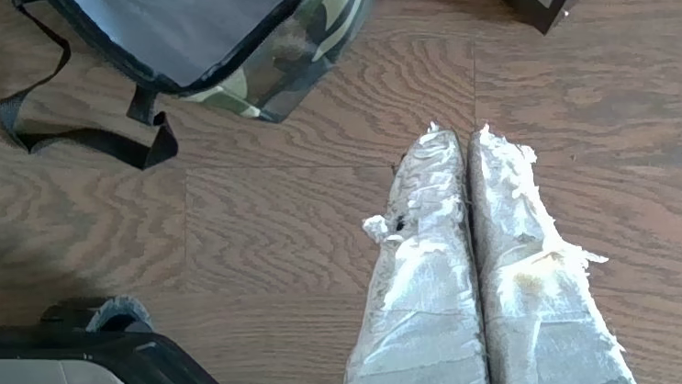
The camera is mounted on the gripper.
1. Which of the surface at column 566, row 80 and the surface at column 95, row 152 is the camera farther from?
The surface at column 95, row 152.
2. The surface at column 366, row 12 to the surface at column 566, row 80, how far?
0.212 metres.
3. How far into the scene is the surface at column 252, row 243, counting from the camera?
0.630 metres.
4. Compute the depth of the surface at column 630, row 187 in camera coordinates.
0.559 metres.
5. The surface at column 630, row 187 from the surface at column 653, row 16, distance?
0.174 metres.
6. Depth reading at the surface at column 653, row 16?
0.560 metres.
7. How far does the camera sit from the surface at column 89, row 309?
0.563 metres.
8. Checking: how far is the surface at column 95, row 152 from the surface at column 252, row 243?
0.197 metres.
